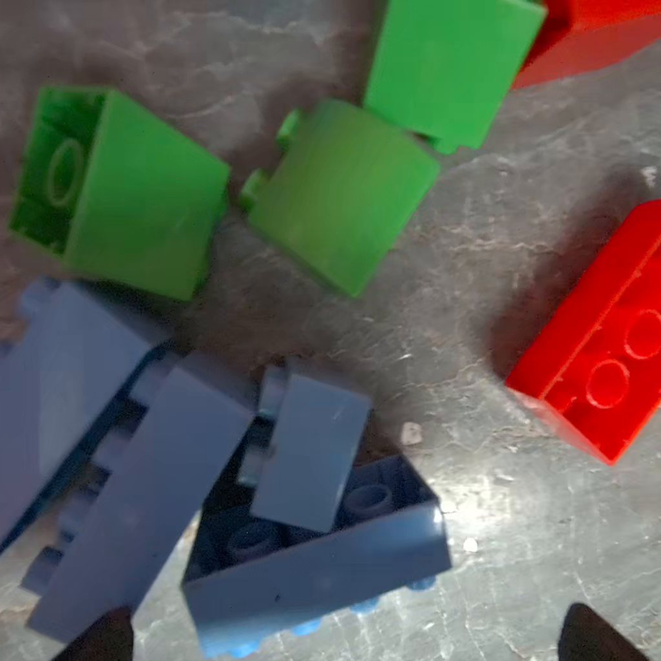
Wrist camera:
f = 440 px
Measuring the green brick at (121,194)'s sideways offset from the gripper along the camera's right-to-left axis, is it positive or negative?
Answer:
positive
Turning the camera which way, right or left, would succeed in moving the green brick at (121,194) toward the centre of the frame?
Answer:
left
